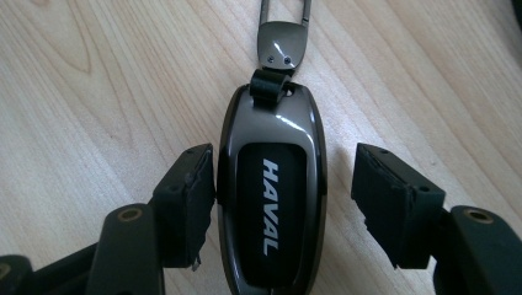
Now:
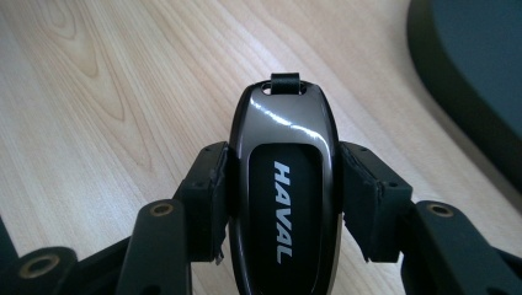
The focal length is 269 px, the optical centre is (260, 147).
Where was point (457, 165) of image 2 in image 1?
out of view
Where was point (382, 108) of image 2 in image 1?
[462, 70]
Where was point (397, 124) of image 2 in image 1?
[481, 94]
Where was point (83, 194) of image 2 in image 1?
[33, 177]
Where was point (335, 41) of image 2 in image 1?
out of view
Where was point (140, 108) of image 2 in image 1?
[115, 56]
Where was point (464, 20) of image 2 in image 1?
out of view
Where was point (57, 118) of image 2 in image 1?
out of view
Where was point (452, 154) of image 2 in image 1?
out of view
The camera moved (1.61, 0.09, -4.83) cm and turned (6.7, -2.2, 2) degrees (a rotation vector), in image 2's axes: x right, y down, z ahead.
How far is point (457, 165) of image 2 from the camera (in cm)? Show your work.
Match in image 1: out of view, so can't triangulate
Depth ≈ 15.3 cm
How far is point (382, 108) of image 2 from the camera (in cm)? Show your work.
Match in image 1: (462, 70)
Lens distortion: small
With the camera's turn undone = (462, 70) rotated by (-6.7, 2.2, -2) degrees = (470, 94)
Parallax in x = 470 - 382 = 88 px
Pixels from centre = 470 - 260 = 210 px
Depth = (focal length × move right - pixels from centre × move ahead) / parallax = (269 × 1.61 - 210 × (-4.83)) / 88 = (433.09 - (-1014.3)) / 88 = 1447.39 / 88 = 16.4 cm
